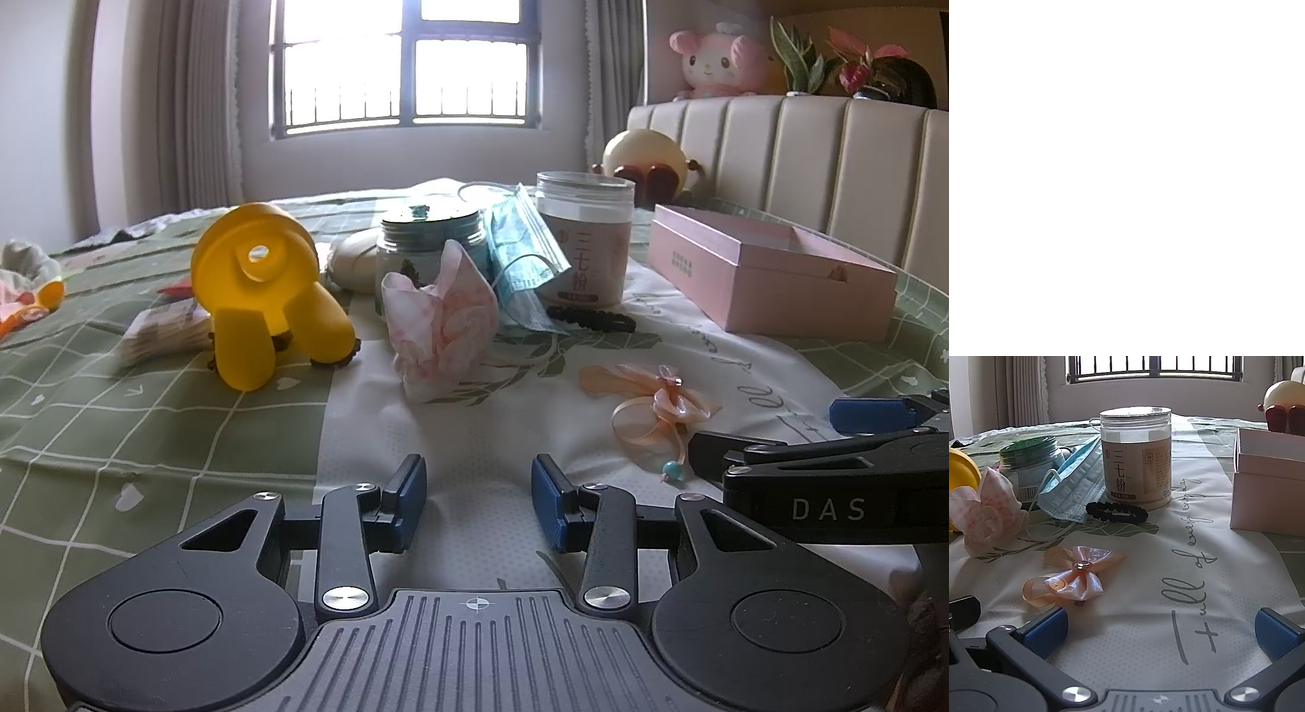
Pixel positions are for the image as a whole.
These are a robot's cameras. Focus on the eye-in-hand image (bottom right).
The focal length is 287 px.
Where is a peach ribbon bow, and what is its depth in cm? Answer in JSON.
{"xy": [1075, 575], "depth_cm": 16.6}
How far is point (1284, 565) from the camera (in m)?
0.186
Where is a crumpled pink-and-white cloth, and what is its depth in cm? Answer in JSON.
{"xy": [984, 518], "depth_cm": 19.6}
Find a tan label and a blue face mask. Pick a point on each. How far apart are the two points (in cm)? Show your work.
Tan label: pixel (1135, 461), depth ≈ 26.4 cm
Blue face mask: pixel (1075, 487), depth ≈ 25.2 cm
Offset across the image ≈ 6.1 cm
Depth offset = 26.4 - 25.2 = 1.2 cm
Distance = √(offset across the image² + depth offset²) = √(6.1² + 1.2²) = 6.2 cm
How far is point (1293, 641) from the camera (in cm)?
8.8
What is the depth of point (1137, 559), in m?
0.197
